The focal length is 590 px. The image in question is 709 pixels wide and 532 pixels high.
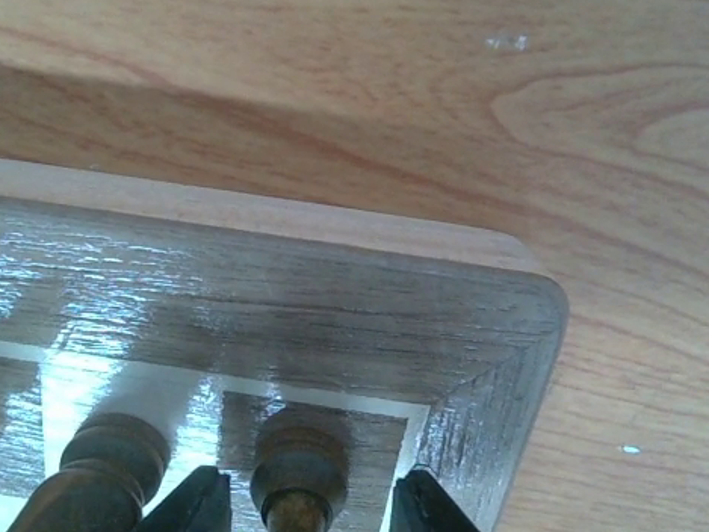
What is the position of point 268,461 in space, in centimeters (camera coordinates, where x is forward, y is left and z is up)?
(9.5, 1.4, -3.2)

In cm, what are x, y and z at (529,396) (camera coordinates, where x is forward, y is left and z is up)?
(9.6, -2.8, -2.1)

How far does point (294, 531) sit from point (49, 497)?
1.35 inches

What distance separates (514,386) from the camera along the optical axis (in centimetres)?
9.6

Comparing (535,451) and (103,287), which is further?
(535,451)

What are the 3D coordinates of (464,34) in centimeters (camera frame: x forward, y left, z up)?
(10.1, -1.8, 3.8)

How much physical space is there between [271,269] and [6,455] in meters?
0.061

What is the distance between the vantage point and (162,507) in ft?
0.228

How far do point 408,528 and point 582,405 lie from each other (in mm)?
63

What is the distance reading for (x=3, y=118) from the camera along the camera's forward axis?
0.103 metres

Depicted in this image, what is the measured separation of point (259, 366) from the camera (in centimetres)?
9.4

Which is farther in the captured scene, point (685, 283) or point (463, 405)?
point (685, 283)

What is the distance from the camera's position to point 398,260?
0.293 ft

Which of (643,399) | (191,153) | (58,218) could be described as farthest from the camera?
(643,399)

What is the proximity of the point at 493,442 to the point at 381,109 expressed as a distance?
60mm

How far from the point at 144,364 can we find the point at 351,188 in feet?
0.157

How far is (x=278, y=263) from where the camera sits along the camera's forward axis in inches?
3.44

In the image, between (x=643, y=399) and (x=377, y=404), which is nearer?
(x=377, y=404)

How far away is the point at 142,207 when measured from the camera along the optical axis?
0.301 feet

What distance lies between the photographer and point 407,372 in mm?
94

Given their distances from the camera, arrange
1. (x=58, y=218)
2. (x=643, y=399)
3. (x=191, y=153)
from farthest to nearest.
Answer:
(x=643, y=399)
(x=191, y=153)
(x=58, y=218)

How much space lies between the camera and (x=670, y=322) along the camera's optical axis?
0.120 m

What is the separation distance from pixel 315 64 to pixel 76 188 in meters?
0.045
